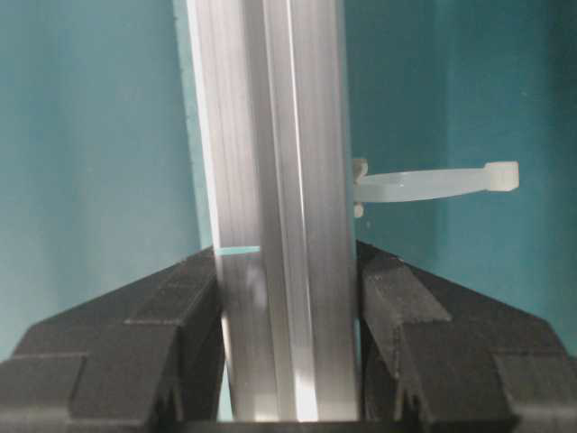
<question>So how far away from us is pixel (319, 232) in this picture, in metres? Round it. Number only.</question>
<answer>0.11</answer>
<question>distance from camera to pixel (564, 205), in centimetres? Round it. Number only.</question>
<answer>26</answer>
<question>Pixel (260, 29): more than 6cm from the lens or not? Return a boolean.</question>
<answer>True</answer>
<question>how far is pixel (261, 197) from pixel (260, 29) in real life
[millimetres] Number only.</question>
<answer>31</answer>
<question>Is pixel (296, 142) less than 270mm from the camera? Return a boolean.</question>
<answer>True</answer>
